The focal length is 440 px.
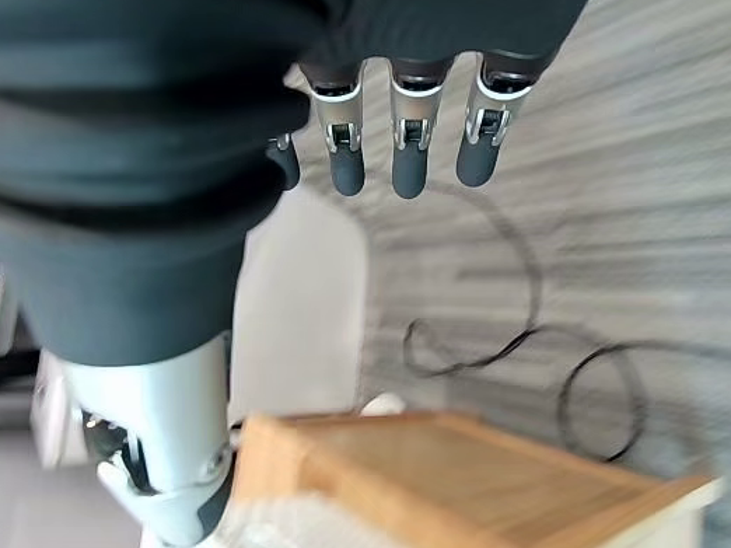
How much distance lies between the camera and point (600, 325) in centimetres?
62.6

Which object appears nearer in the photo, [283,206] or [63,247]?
[63,247]

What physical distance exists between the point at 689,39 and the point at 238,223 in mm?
759

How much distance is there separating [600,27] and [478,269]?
1.362 feet

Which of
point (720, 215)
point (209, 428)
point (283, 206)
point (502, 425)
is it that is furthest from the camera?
point (283, 206)

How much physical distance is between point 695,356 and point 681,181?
0.226 metres

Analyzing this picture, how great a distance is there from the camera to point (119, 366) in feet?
0.232

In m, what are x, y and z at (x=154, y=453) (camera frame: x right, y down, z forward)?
(-0.038, 0.032, 0.078)

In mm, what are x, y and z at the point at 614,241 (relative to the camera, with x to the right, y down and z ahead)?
(353, -45, 632)

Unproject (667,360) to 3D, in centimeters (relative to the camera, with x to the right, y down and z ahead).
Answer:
(38.2, 11.0, 55.7)

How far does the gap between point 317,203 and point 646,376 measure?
665 millimetres

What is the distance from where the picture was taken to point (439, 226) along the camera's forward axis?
0.887m

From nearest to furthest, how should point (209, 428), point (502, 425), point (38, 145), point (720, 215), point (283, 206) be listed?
point (38, 145) < point (209, 428) < point (720, 215) < point (502, 425) < point (283, 206)

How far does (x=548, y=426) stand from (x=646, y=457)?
0.435 ft

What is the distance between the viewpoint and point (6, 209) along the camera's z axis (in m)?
0.061

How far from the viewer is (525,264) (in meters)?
0.732

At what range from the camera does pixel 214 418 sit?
0.275 ft

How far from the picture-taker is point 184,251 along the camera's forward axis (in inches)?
2.68

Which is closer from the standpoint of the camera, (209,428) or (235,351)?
(209,428)

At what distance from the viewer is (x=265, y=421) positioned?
0.510 m

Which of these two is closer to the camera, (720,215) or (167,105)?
(167,105)

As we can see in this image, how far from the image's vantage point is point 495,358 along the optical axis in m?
0.746
